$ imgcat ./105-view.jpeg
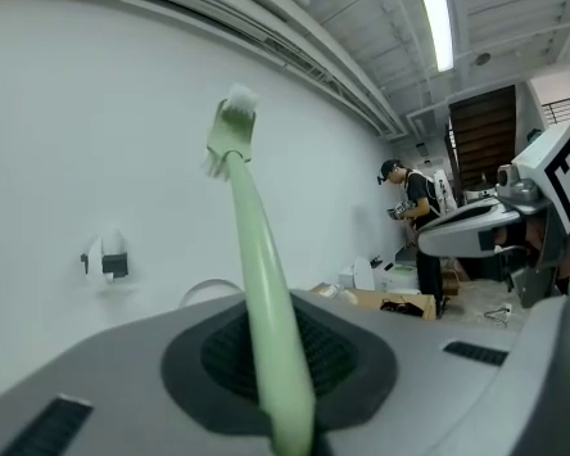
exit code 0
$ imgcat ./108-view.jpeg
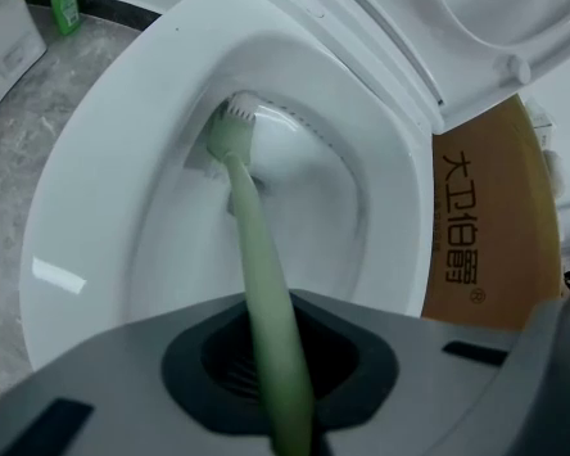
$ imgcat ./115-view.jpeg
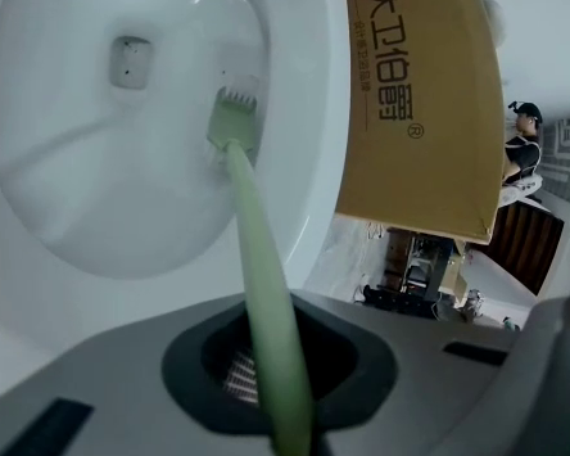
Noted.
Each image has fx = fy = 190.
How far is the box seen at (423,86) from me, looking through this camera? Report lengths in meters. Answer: 0.31 m.
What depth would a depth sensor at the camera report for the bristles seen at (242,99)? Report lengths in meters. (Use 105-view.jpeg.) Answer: 0.18 m.
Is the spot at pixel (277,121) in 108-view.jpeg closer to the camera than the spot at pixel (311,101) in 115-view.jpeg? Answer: No.
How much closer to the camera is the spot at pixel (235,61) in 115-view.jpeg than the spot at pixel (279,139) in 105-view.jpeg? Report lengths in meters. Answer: 1.22 m.
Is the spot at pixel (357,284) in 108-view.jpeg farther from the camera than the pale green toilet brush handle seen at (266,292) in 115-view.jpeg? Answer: Yes.
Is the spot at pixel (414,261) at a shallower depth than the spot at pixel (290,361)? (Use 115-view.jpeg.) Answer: No.
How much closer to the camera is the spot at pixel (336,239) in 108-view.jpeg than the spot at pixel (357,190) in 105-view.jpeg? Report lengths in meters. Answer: 2.11 m.
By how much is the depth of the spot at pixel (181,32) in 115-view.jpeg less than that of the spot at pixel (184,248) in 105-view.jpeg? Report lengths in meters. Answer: 0.71 m.
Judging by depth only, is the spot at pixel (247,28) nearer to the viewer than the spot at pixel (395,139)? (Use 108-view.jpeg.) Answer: Yes.
